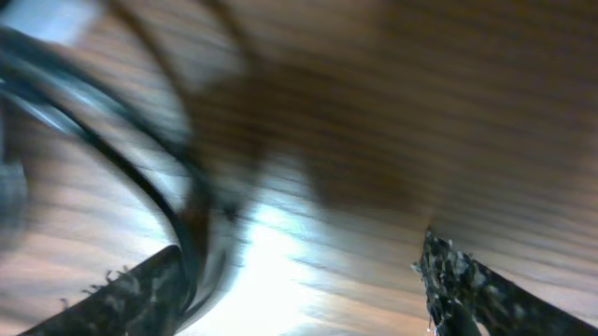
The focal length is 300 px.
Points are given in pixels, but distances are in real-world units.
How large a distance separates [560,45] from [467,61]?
0.073ft

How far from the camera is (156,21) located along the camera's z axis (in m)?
0.074

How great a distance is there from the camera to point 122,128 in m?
0.084

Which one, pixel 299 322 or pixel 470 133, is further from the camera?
pixel 299 322

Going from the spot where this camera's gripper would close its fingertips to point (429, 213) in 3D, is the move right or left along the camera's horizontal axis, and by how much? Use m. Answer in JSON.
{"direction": "right", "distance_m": 0.041}

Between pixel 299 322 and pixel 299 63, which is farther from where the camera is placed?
pixel 299 322

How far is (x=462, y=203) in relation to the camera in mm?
90

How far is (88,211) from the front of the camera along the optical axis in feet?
0.309

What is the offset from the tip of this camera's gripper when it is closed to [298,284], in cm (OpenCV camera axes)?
(0.1, 0.5, 0.8)

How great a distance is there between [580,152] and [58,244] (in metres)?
0.161

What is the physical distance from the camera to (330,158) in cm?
8.6

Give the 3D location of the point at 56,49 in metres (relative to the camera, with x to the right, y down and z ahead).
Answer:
(-0.061, -0.030, 0.077)

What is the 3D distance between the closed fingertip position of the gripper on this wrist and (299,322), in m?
0.026

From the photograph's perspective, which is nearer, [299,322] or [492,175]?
[492,175]

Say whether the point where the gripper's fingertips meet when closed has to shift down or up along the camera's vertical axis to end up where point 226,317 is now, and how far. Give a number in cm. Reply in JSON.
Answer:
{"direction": "down", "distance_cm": 2.0}

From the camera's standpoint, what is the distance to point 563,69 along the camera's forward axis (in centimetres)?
7.6

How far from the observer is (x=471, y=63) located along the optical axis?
7.6cm

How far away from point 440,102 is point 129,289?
0.088 meters

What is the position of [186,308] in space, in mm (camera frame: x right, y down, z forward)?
(-39, 51, 107)

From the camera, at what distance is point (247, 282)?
0.337 ft

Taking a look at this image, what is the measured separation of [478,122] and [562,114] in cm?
2.2

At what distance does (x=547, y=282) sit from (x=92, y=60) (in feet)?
0.503

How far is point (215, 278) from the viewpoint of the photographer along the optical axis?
10.2 centimetres

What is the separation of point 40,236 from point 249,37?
0.306 ft

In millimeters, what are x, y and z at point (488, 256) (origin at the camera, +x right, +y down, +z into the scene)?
(62, 29, 97)
